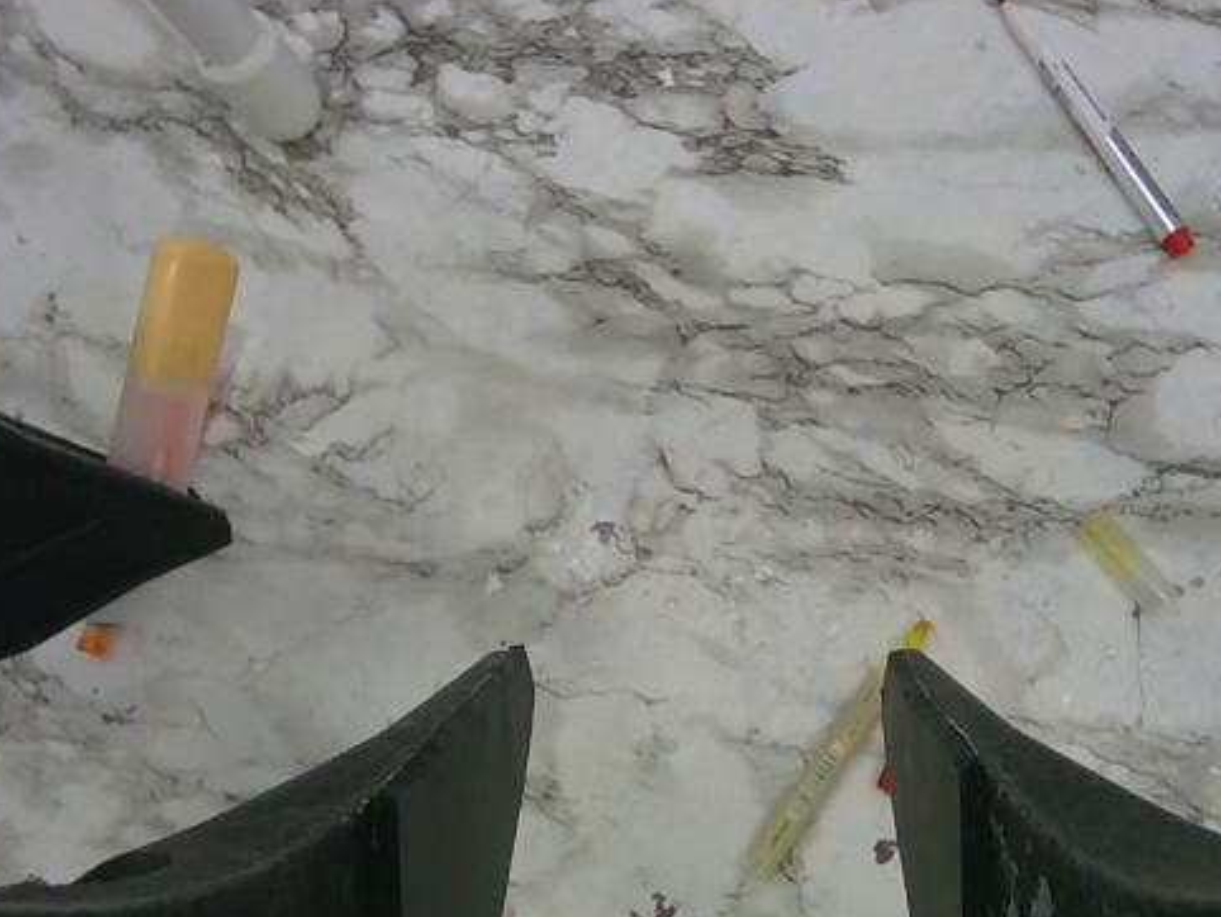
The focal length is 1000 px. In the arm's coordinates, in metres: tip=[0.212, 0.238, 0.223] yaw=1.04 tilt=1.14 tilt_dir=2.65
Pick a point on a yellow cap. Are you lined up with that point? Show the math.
Yellow cap: at (191, 284)
Going straight down, the gripper lands at: (792, 758)
Error right in the image ≈ -0.164 m
Error up in the image ≈ 0.132 m
Image right, in the arm's axes = (cos(yaw), sin(yaw)) = (cos(1.04), sin(1.04)) = (0.506, 0.862)
Image up, in the arm's axes = (-sin(yaw), cos(yaw)) = (-0.862, 0.506)
Move = error right × image right + error up × image up = -0.164 × (0.506, 0.862) + 0.132 × (-0.862, 0.506) = (-0.197, -0.075) m
Goal = tip + move = (0.212, 0.238) + (-0.197, -0.075) = (0.015, 0.163) m
Distance to move = √((-0.197)² + (-0.075)²) = 0.211 m
Lined up (within 0.02 m)? 0.211 ≥ 0.02, so no
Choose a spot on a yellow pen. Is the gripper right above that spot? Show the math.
Yellow pen: at (844, 740)
Going straight down, the gripper lands at: (792, 758)
Error right in the image ≈ 0.019 m
Error up in the image ≈ 0.005 m
Image right, in the arm's axes = (cos(yaw), sin(yaw)) = (cos(1.04), sin(1.04)) = (0.506, 0.862)
Image up, in the arm's axes = (-sin(yaw), cos(yaw)) = (-0.862, 0.506)
Move = error right × image right + error up × image up = 0.019 × (0.506, 0.862) + 0.005 × (-0.862, 0.506) = (0.005, 0.019) m
Goal = tip + move = (0.212, 0.238) + (0.005, 0.019) = (0.217, 0.257) m
Distance to move = √(0.005² + 0.019²) = 0.01965 m
Lined up (within 0.02 m)? 0.01965 < 0.02, so yes
